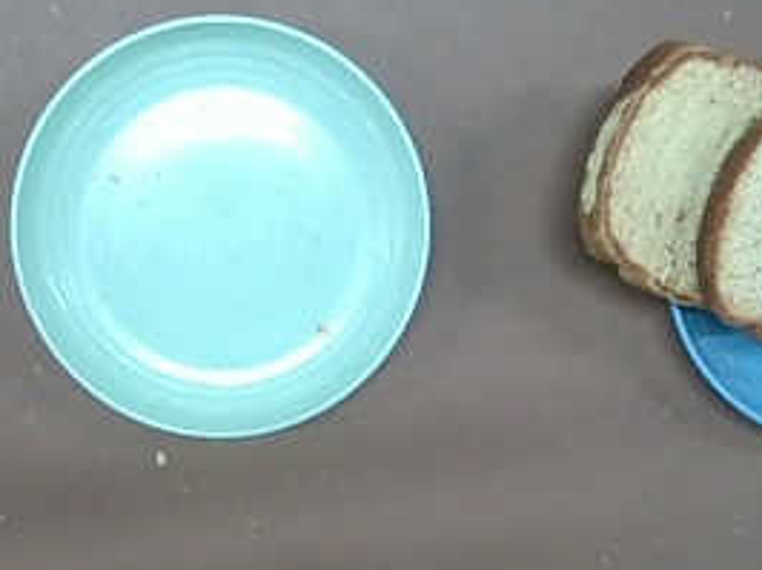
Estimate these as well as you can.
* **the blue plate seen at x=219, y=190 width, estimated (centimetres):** 19.7
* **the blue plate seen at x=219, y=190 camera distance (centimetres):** 53.9
